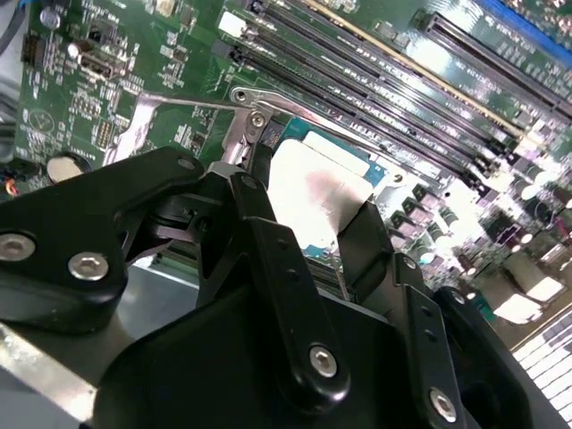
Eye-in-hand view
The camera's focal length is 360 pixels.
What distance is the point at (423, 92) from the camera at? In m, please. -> 0.168 metres.
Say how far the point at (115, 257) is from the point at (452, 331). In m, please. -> 0.093 metres.
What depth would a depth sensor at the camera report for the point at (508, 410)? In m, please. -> 0.081 metres.
